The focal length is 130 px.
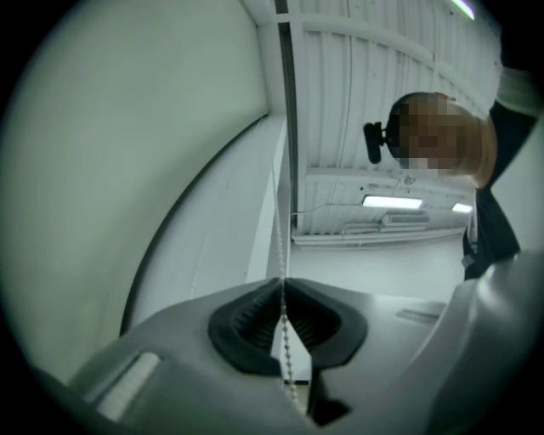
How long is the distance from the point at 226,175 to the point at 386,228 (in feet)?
9.481

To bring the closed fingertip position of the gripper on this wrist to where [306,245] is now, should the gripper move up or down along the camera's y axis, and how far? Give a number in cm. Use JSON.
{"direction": "down", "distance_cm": 56.8}

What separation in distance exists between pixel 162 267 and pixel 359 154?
6.322 feet

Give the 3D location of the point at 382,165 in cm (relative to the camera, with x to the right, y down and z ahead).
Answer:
(146.9, -69.9, 141.6)

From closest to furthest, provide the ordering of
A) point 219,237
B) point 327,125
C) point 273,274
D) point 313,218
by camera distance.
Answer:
point 219,237 < point 273,274 < point 327,125 < point 313,218

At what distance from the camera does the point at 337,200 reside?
199.6 cm

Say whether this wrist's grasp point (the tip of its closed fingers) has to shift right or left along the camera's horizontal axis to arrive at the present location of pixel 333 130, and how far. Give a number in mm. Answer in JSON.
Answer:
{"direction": "right", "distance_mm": 627}

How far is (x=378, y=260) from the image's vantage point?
2260 millimetres

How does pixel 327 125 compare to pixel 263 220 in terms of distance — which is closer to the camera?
pixel 263 220

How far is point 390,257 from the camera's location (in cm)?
224.1

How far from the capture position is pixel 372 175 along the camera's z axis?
143.0cm

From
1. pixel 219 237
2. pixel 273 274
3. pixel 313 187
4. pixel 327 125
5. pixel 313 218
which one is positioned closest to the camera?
pixel 219 237

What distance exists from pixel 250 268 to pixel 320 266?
8.515 ft

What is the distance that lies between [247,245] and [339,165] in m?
1.766

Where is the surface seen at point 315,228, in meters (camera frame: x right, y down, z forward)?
(0.815, 0.273, 2.640)

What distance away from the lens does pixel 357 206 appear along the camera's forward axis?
6.731ft

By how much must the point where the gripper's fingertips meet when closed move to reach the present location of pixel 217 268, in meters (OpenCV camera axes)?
(-0.081, 0.012, 0.030)

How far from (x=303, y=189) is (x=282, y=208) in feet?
1.693

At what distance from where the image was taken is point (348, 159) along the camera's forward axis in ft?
4.753

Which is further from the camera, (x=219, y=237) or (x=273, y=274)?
(x=273, y=274)

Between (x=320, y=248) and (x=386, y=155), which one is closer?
(x=386, y=155)

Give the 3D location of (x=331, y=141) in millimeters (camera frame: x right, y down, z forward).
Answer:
(631, -871, 1319)

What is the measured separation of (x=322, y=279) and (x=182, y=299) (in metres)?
2.563

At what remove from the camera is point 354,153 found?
1377mm

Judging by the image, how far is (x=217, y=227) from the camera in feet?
0.589

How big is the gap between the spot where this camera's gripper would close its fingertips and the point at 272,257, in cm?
91.8

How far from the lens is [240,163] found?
31.1cm
